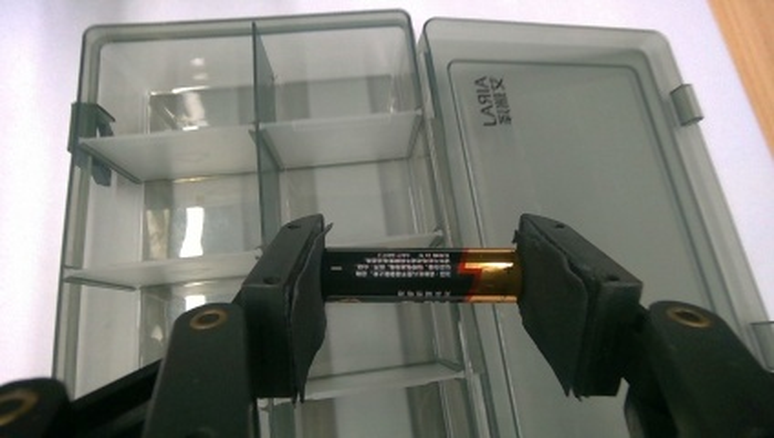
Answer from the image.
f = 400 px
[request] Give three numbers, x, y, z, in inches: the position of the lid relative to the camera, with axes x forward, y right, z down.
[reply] [8.0, 3.6, -2.1]
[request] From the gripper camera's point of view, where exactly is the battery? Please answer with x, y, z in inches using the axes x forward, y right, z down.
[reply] [3.3, -0.1, 0.5]
